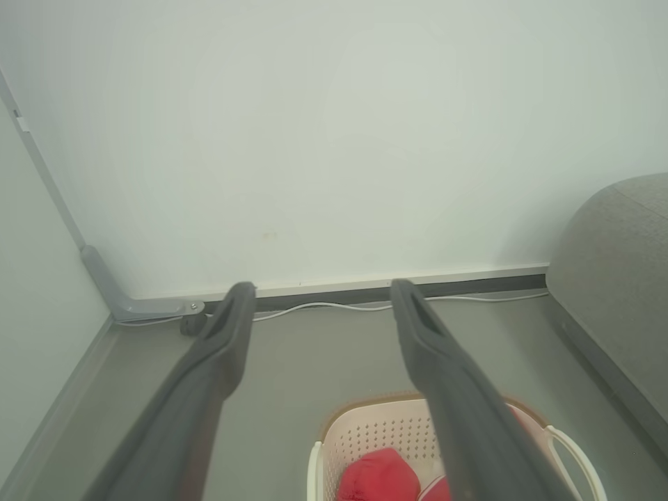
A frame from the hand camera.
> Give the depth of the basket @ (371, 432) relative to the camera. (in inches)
From the lens, the basket @ (371, 432) is about 19.0 inches away.
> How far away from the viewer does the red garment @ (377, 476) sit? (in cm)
Seen from the camera, the red garment @ (377, 476) lies at a depth of 45.1 centimeters.
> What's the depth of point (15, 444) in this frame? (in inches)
Point (15, 444) sits 19.5 inches from the camera.
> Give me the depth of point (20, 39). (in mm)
Point (20, 39) lies at roughly 526 millimeters from the camera.
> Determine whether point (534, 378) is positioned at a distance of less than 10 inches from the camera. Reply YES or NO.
NO
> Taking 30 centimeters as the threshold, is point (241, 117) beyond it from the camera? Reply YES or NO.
YES
